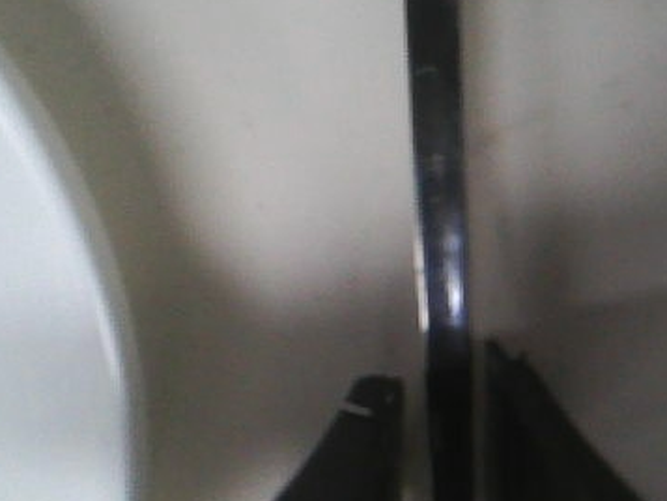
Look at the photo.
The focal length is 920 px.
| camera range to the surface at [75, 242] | 12.7 cm. |
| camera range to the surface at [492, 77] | 11.7 cm. |
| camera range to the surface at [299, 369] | 13.1 cm. |
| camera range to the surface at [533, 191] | 11.9 cm. |
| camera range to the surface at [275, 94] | 12.4 cm. |
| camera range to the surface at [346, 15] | 12.0 cm. |
